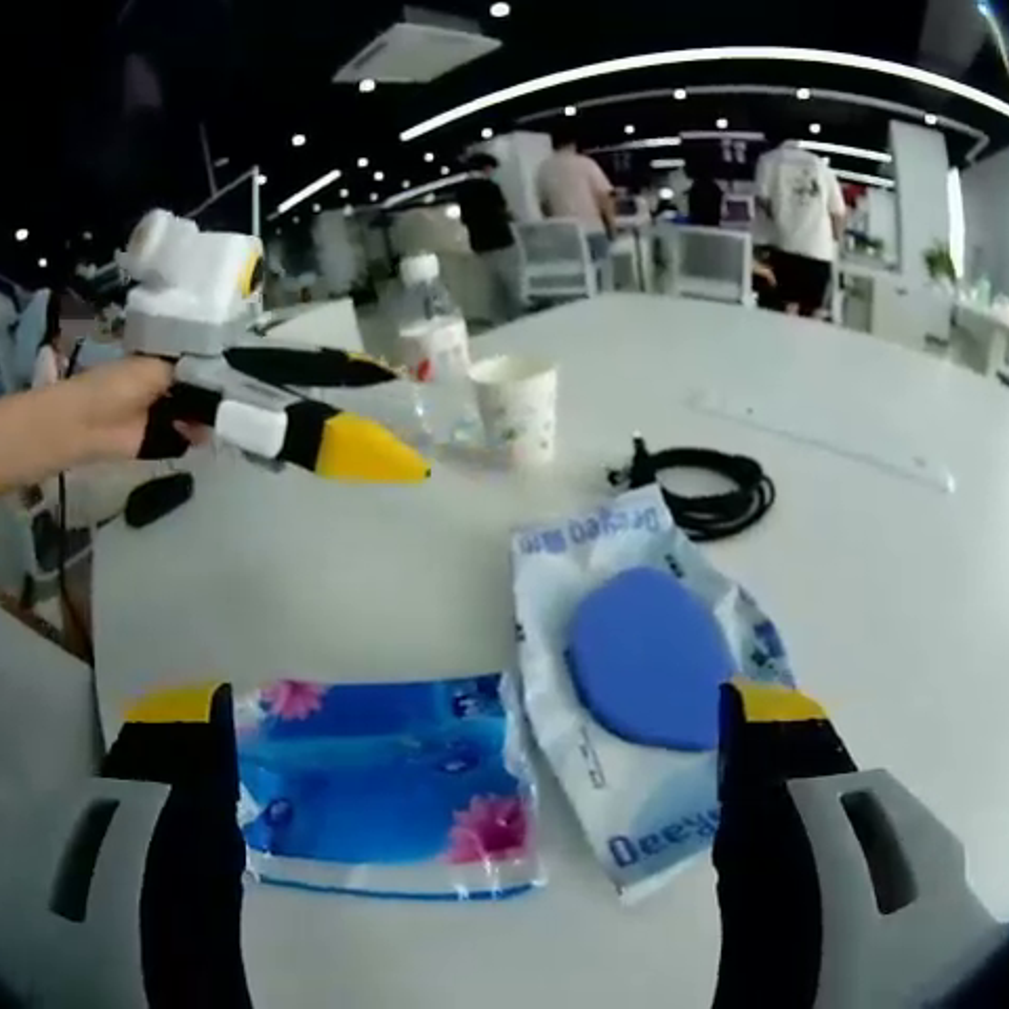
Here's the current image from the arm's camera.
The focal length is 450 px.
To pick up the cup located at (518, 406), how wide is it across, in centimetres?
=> 5.9
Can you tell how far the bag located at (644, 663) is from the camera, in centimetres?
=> 18.1
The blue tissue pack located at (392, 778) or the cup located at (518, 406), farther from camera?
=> cup
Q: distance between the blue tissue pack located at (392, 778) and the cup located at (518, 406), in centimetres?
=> 25.9
